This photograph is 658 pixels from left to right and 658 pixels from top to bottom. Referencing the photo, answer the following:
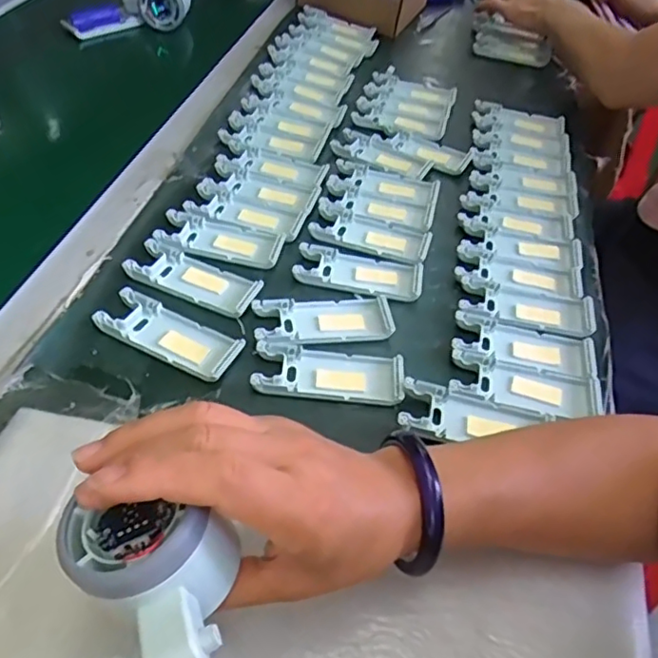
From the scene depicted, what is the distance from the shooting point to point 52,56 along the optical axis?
1467 millimetres

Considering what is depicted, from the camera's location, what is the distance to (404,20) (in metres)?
0.819

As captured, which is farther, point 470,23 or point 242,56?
point 470,23

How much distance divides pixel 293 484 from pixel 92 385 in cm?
22.4

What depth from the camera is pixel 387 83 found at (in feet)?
2.366

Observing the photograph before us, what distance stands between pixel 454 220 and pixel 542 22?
0.426 meters

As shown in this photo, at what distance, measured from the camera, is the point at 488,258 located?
51.6cm

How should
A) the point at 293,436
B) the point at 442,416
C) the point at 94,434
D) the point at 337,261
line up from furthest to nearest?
the point at 337,261 > the point at 442,416 > the point at 94,434 > the point at 293,436

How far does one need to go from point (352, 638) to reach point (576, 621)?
124 mm

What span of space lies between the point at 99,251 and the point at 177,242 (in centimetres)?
6.2

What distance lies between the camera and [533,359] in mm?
442

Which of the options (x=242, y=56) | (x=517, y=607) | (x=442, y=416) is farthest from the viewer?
(x=242, y=56)

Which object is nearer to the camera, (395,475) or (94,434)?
(395,475)

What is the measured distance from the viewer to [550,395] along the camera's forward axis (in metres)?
0.423

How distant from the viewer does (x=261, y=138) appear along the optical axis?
61.7 cm

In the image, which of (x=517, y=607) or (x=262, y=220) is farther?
(x=262, y=220)

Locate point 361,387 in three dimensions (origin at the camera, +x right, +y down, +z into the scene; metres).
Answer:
(0.023, 0.041, 0.415)

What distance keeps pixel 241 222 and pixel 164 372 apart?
0.172 m

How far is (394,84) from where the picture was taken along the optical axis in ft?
2.373

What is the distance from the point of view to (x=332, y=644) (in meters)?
0.291

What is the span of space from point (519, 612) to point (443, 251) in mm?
305

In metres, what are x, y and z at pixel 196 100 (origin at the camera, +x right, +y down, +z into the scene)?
(-0.149, -0.256, 0.660)

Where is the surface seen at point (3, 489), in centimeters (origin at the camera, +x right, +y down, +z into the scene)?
(-18.4, 9.0, 33.3)
